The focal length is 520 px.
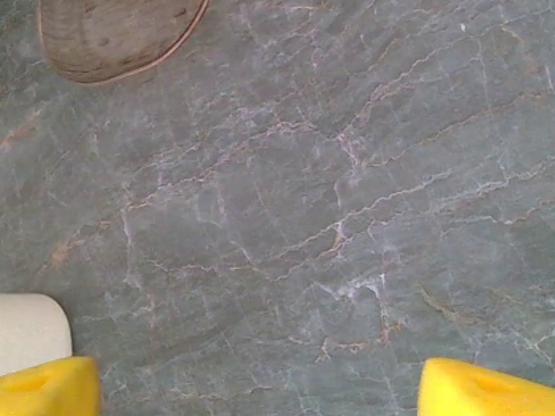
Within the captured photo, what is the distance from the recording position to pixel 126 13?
1.080 feet

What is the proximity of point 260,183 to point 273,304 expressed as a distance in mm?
64

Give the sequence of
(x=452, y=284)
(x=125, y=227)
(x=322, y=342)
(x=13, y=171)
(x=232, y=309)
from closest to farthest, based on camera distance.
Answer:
(x=452, y=284) < (x=322, y=342) < (x=232, y=309) < (x=125, y=227) < (x=13, y=171)

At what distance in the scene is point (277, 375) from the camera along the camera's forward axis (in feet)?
0.871

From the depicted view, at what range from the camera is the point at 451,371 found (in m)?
0.085

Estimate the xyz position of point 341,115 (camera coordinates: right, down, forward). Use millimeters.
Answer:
(32, -46, 260)

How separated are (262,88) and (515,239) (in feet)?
0.481

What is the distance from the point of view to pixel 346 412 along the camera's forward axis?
24.9cm

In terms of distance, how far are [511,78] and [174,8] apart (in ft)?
0.651

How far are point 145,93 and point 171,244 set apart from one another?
9.6cm

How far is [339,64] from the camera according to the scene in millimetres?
263

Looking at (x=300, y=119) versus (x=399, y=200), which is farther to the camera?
(x=300, y=119)

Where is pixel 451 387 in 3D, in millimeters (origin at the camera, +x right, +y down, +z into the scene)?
(27, 27, 81)

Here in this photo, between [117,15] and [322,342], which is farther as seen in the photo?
[117,15]

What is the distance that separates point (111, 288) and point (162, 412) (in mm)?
79

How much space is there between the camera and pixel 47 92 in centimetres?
35.8

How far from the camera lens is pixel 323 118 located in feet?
0.867

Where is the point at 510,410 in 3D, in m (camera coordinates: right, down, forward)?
(0.032, 0.028, 0.073)

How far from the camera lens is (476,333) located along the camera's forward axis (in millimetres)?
227

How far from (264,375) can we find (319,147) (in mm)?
120

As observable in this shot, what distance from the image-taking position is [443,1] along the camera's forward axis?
24.2cm

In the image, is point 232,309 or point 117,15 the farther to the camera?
point 117,15

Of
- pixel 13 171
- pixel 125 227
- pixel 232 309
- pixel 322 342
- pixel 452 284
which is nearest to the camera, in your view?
pixel 452 284
